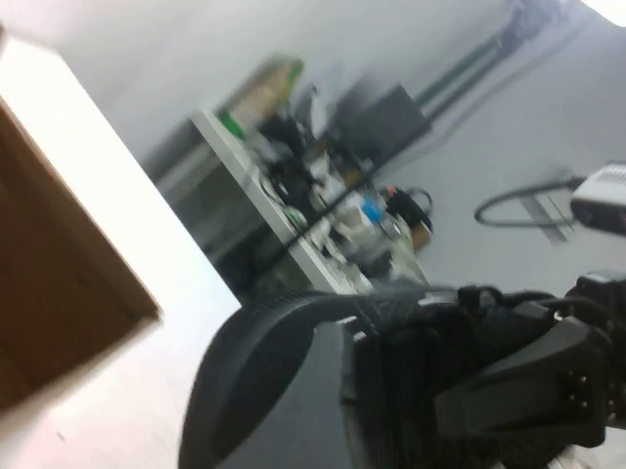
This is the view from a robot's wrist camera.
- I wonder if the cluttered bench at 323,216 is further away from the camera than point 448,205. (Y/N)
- N
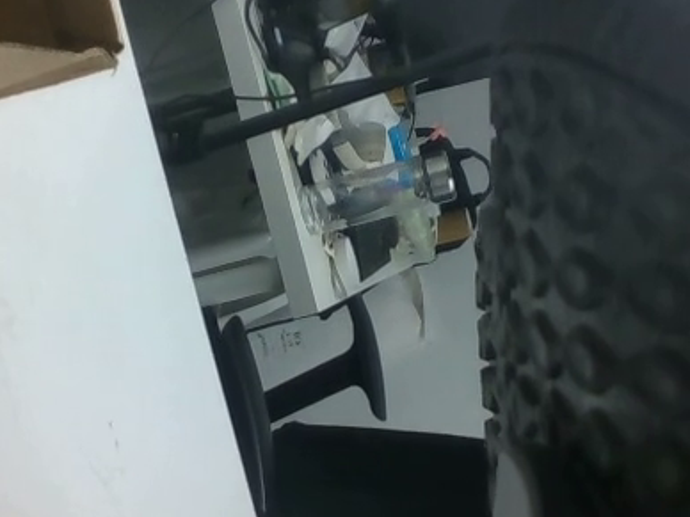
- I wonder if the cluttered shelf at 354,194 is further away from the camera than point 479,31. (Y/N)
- N
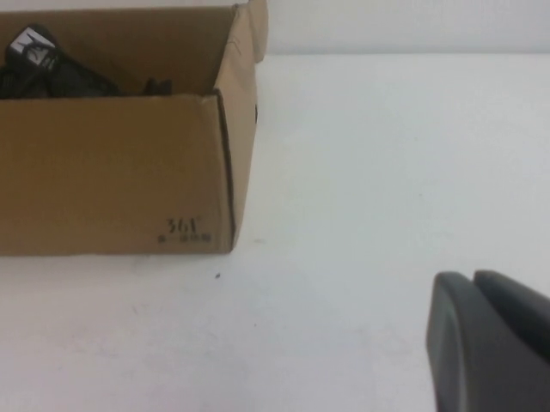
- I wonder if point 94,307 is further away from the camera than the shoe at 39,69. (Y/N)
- N
